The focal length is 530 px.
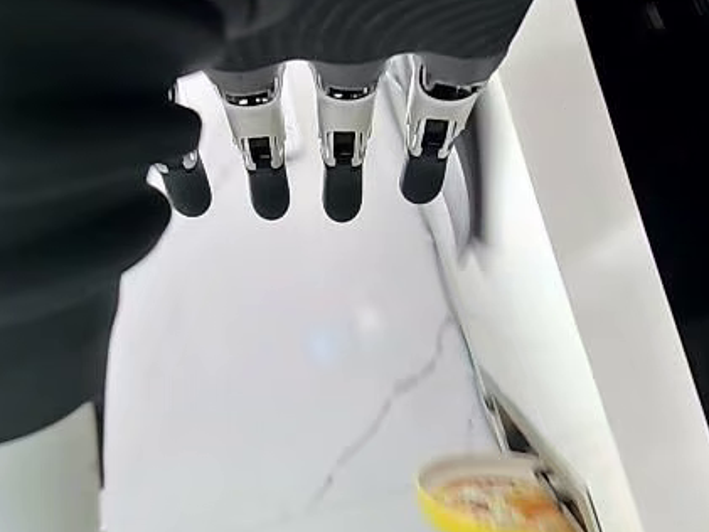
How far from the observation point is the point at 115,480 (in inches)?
33.11

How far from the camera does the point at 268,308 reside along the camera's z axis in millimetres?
821

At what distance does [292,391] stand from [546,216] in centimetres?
64.0

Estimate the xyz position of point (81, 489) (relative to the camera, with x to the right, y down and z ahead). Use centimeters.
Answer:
(-3.3, 2.7, 6.2)

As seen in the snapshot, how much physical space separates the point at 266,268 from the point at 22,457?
769mm

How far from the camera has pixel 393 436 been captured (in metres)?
0.820

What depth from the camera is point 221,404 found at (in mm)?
834

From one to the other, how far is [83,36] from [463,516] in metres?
0.476

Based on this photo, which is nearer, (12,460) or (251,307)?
(12,460)

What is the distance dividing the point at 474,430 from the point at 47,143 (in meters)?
0.828

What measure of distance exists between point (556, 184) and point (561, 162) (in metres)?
0.010

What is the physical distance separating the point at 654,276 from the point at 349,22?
229 mm

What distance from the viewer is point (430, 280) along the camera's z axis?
79.5cm

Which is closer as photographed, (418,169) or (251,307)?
(418,169)

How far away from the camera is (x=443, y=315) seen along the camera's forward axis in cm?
79.7

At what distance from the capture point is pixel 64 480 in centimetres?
5.9

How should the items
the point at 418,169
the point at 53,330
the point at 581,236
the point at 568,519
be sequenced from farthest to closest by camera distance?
the point at 568,519 → the point at 581,236 → the point at 418,169 → the point at 53,330

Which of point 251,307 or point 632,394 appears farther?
point 251,307

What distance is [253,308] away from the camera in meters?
0.822

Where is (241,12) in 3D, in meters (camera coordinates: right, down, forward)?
(-0.014, -0.032, 0.066)

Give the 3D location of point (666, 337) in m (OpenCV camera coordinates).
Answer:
(0.148, 0.034, 0.263)

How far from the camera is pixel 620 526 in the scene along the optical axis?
0.999ft

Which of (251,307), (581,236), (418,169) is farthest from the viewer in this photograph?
(251,307)
